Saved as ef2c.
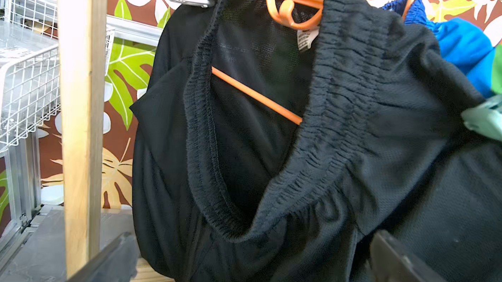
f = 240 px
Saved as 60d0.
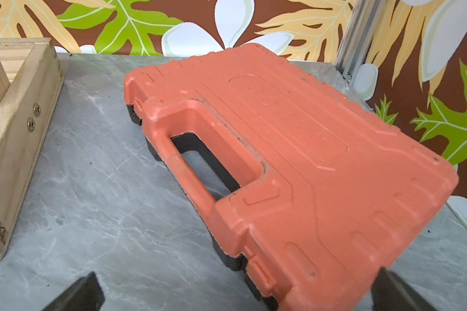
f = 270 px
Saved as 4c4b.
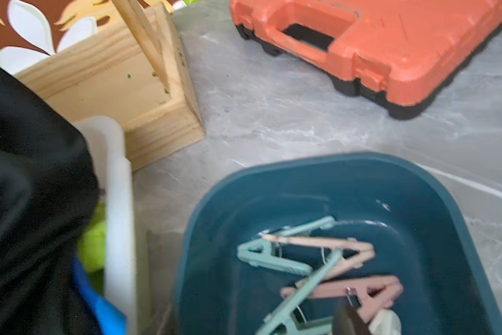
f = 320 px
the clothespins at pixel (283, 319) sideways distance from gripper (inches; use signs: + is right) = 0.8
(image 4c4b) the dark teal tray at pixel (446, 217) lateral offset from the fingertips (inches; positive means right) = 4.2
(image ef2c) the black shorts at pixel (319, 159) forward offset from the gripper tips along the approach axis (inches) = 3.1
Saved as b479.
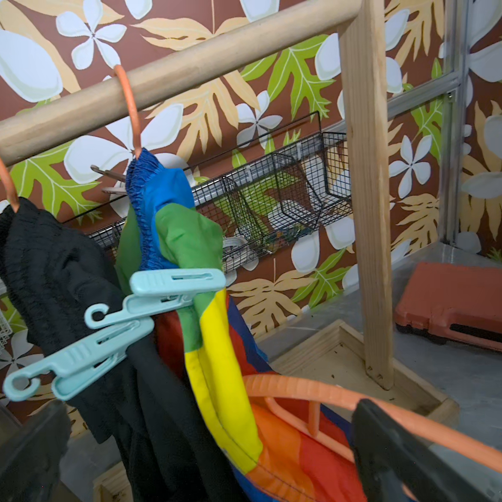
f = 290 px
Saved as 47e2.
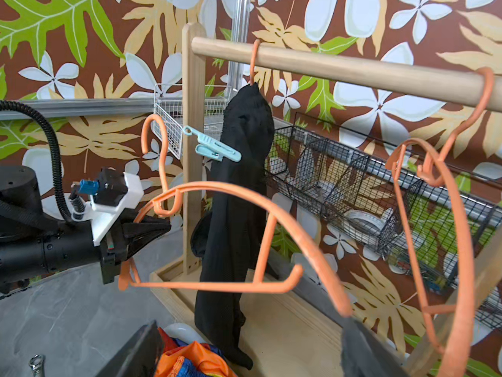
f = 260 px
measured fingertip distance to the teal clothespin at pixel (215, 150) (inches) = 9.9
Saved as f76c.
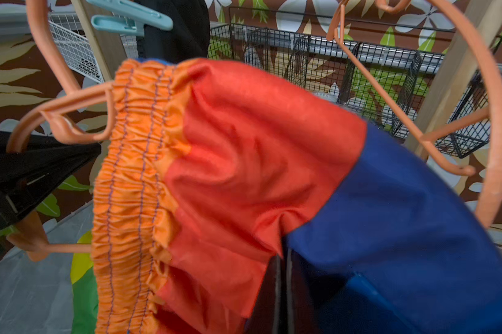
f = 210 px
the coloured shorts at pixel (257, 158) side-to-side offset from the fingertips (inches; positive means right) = -0.5
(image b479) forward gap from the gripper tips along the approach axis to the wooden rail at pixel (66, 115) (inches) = 7.2
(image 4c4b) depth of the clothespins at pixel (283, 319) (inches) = 8.2
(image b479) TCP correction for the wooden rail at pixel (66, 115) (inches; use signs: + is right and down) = (-4.3, -3.0)
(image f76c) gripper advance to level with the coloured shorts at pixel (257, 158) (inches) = 0.4
